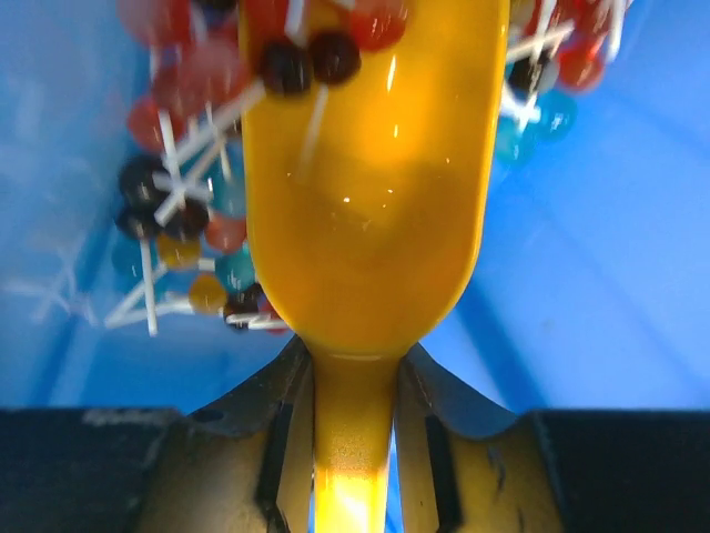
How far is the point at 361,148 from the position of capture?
10.8 centimetres

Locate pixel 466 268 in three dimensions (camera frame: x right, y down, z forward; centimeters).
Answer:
(2.7, -0.1, 11.1)

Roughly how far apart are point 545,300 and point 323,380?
121mm

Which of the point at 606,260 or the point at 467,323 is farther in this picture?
the point at 467,323

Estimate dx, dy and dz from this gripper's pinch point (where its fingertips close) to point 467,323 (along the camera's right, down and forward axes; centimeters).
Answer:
(5.5, 0.6, 6.5)

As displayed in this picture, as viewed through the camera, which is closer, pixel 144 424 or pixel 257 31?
pixel 144 424

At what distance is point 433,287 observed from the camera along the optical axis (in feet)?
0.36

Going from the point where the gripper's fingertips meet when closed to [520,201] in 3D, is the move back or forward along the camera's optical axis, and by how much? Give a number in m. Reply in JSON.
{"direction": "forward", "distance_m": 0.054}

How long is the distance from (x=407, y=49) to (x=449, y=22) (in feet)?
0.04

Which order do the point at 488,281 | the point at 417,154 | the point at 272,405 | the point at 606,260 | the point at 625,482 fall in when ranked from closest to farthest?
the point at 625,482
the point at 272,405
the point at 417,154
the point at 606,260
the point at 488,281

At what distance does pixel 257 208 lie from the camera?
0.356ft

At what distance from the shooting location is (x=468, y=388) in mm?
88

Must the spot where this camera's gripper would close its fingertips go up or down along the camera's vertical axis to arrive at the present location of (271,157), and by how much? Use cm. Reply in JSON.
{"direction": "up", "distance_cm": 4.7}

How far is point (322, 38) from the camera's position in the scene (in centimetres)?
9.6

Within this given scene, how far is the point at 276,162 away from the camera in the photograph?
0.11 meters

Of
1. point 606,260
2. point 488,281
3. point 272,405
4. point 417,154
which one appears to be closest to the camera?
point 272,405

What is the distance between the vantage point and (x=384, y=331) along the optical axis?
109 mm

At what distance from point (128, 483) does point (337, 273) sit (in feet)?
0.26

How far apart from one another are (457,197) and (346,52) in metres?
0.04

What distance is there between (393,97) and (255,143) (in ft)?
0.12

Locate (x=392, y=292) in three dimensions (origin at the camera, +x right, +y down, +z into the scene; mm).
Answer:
(8, 5, 111)

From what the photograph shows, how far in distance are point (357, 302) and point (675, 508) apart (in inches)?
3.34

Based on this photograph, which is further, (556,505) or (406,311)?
(406,311)

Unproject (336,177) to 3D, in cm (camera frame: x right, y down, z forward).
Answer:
(-0.6, -2.3, 10.8)

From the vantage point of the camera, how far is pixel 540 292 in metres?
0.19

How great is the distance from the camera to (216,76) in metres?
0.10

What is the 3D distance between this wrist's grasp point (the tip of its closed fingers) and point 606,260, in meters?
0.11
